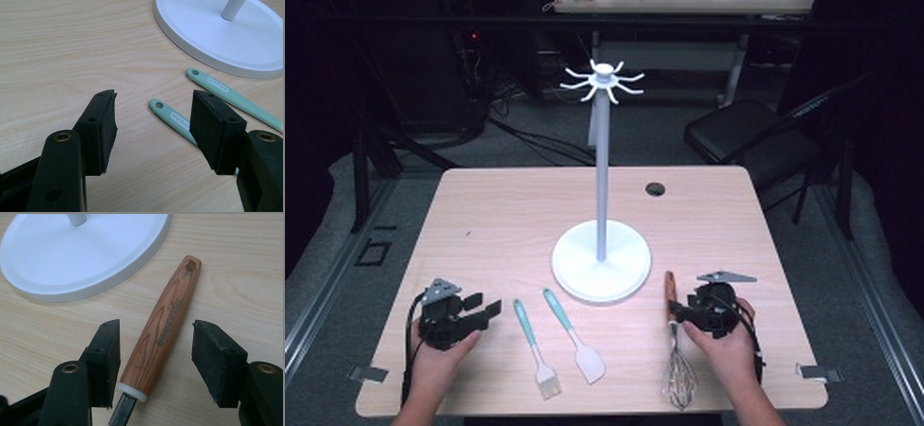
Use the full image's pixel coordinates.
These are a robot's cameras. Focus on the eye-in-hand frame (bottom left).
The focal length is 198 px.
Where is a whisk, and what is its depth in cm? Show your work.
Pixel: (161, 333)
Edges: (139, 338), (168, 352)
Apparent size = √((168 − 139)² + (352 − 338)²) = 32 px
Real size ≈ 2.2 cm
Depth = focal length × real size / apparent size = 198 × 2.2 / 32 = 13.6 cm
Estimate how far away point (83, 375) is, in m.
0.064
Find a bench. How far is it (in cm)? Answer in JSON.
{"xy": [275, 272], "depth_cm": 15.7}
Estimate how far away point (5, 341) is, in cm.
18.8
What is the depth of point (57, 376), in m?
0.064
